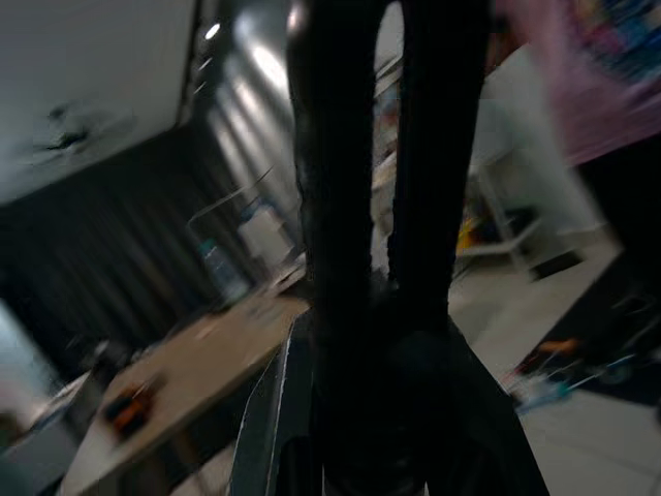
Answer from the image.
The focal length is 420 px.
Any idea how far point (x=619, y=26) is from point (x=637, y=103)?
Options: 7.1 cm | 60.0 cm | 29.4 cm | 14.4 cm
14.4 cm

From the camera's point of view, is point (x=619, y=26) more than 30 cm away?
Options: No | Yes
Yes

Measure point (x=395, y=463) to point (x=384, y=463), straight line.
0.2 cm

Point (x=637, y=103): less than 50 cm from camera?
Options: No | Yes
No

